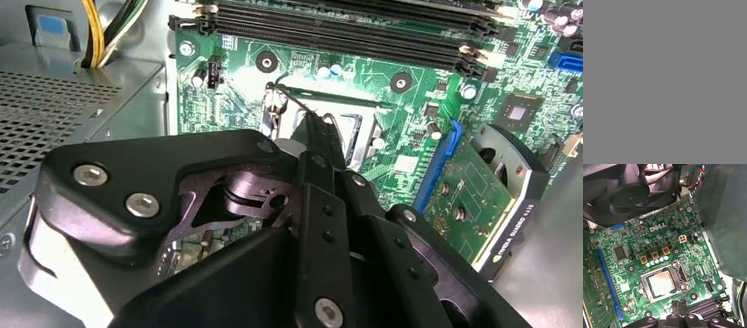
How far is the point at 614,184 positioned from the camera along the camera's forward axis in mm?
109

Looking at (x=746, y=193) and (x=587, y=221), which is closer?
(x=746, y=193)

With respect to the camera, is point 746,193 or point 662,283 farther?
point 662,283

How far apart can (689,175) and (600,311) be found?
20.7cm

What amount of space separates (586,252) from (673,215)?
0.434ft

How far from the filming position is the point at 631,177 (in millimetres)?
111

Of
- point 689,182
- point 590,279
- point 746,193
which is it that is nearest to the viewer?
point 746,193

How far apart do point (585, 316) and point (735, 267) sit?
0.583ft

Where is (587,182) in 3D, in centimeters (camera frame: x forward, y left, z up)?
(10.3, 5.6, 4.6)

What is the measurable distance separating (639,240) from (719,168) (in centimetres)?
14.6

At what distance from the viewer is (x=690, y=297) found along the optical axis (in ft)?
0.70

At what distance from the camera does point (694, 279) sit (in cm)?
21.5

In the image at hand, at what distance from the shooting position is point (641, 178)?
115mm

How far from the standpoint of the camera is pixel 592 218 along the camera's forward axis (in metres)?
0.14

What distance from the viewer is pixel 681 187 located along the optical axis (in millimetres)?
193

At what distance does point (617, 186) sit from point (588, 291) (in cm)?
11.9

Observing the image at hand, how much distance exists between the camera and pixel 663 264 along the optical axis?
0.710 feet

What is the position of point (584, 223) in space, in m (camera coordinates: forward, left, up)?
(0.208, 0.118, 0.033)

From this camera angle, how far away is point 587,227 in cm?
21.2

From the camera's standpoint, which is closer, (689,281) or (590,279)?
(590,279)

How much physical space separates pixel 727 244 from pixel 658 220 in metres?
0.11

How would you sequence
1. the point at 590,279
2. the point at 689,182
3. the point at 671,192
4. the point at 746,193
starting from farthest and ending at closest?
the point at 689,182, the point at 590,279, the point at 671,192, the point at 746,193

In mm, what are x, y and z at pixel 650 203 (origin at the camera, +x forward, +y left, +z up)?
(167, 18, 51)
